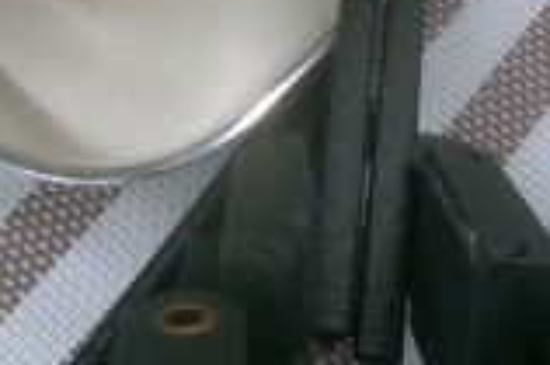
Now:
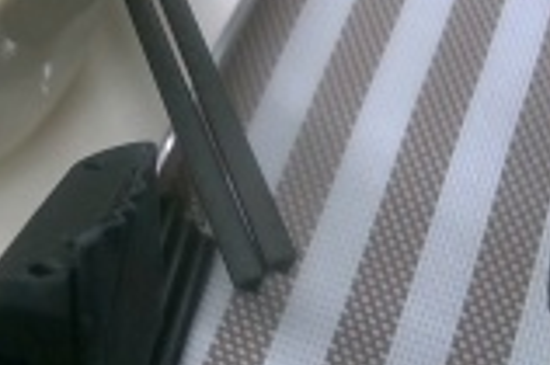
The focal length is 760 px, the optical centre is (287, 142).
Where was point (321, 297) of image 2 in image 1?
hidden
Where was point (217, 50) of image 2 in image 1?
out of view
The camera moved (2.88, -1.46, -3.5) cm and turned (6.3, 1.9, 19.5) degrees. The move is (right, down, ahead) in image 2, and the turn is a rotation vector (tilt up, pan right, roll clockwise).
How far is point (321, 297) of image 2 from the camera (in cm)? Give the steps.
In image 1: hidden, so can't triangulate
Depth ≈ 15.9 cm
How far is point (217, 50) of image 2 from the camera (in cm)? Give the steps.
In image 1: out of view, so can't triangulate
Depth ≈ 16.6 cm
